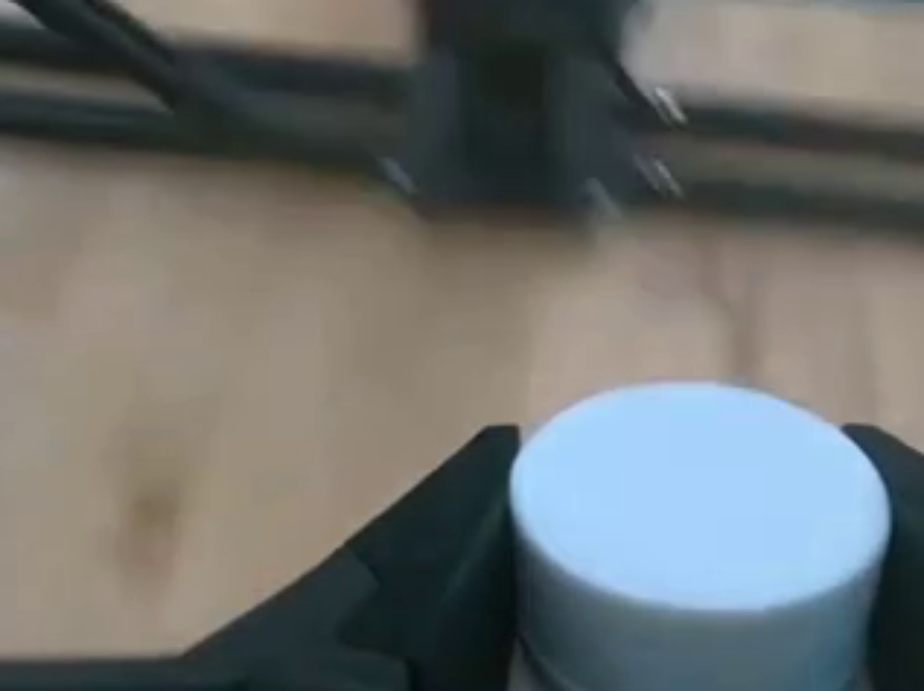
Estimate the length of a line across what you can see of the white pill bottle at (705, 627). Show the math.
Actual span: about 3.1 cm
Edges: (520, 620), (864, 633)
Apparent span = sqrt((864 - 520)^2 + (633 - 620)^2) = 344 px
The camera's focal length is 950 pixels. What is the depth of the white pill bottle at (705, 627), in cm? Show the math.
Depth = focal length * actual span / apparent span = 950 * 3.1 / 344 = 8.6 cm
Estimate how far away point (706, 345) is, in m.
0.48
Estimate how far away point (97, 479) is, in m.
0.42
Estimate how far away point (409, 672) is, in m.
0.06
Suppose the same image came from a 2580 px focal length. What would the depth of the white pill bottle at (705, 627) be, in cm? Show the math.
Depth = focal length * actual span / apparent span = 2580 * 3.1 / 344 = 23.2 cm
